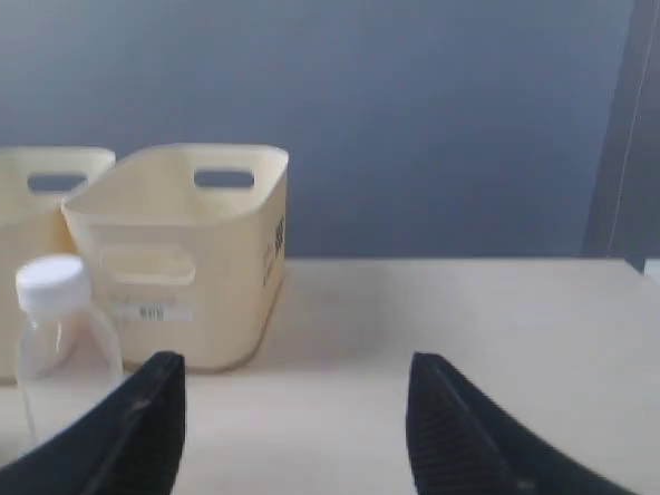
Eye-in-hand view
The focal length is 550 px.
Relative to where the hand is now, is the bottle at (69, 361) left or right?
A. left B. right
A. left
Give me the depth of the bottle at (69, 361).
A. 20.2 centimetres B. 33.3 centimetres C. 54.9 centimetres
B. 33.3 centimetres
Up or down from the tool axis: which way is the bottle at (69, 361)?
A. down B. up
A. down
